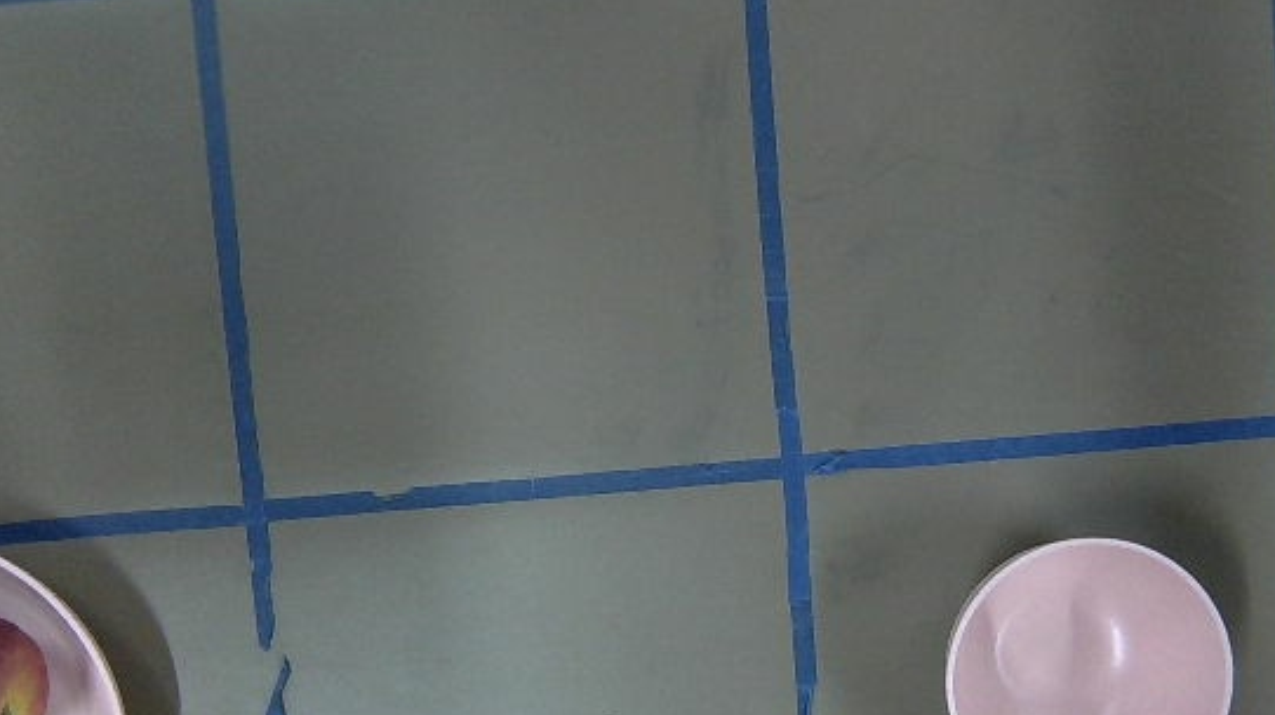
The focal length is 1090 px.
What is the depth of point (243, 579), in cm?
49.7
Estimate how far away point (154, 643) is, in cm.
49.8
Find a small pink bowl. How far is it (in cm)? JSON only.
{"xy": [1092, 673], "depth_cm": 50.5}
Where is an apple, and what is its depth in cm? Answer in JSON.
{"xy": [15, 676], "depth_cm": 45.1}
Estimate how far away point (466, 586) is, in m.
0.500
